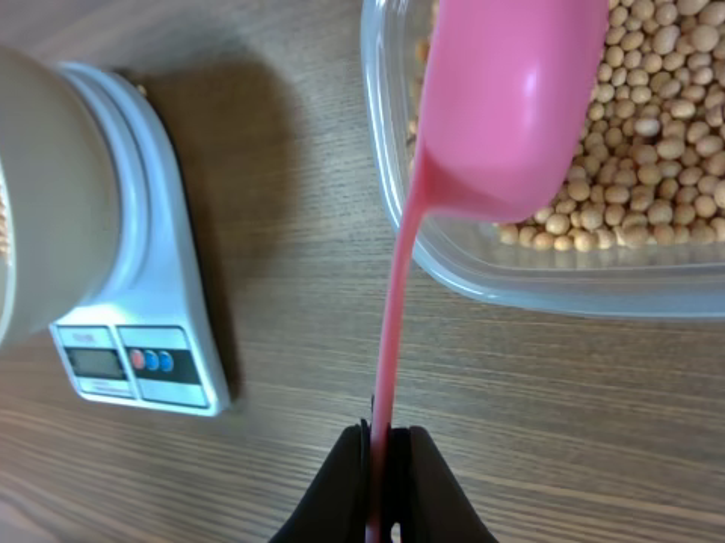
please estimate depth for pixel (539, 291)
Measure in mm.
Approx. 128 millimeters
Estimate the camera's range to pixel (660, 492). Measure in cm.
Approx. 18.9 centimeters
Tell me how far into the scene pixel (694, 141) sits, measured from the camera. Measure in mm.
Approx. 134 millimeters
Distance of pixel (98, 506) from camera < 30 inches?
Yes
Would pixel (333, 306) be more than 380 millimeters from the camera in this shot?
No
